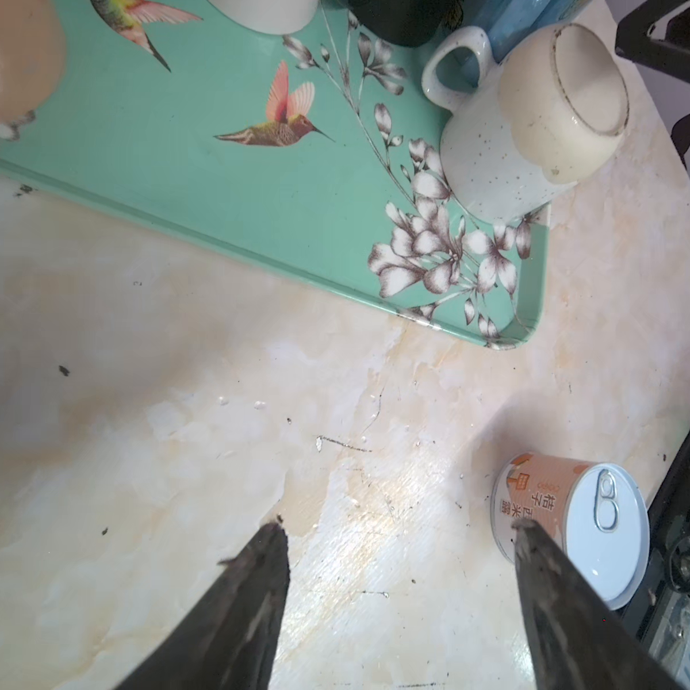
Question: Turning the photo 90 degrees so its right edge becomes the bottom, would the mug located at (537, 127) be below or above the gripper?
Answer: below

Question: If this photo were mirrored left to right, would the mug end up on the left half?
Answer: yes

